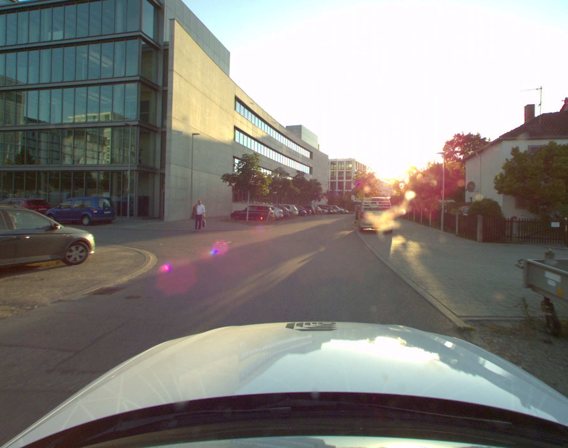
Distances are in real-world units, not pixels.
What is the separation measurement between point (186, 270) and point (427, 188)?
102ft

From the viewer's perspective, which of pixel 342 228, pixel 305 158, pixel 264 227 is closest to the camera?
pixel 342 228

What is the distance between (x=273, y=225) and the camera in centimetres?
2337

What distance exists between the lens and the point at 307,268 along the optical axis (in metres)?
7.61

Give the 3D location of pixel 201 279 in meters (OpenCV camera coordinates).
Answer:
(-1.71, 1.14, 6.68)

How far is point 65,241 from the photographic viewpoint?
789cm

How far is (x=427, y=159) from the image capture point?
1273 inches

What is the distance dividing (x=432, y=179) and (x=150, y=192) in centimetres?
2845

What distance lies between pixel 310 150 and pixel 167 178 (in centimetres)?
4850

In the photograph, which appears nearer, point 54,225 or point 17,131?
point 54,225

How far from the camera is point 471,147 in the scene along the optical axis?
155 ft

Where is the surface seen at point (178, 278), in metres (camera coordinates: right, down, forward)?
(-2.19, 1.13, 6.76)

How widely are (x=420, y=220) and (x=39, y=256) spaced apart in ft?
75.5

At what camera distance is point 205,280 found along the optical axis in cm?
662

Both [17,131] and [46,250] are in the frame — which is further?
[17,131]

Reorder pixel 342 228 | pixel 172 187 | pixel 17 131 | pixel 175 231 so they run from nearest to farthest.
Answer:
pixel 175 231
pixel 342 228
pixel 172 187
pixel 17 131

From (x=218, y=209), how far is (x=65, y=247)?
79.4 ft

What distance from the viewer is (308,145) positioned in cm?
6646

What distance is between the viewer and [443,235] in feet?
49.6

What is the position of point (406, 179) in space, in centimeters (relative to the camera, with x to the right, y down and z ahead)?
(1351, -482, 3280)

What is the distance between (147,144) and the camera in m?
26.7

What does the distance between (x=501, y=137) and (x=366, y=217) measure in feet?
35.3

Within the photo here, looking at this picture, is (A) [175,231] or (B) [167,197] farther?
(B) [167,197]
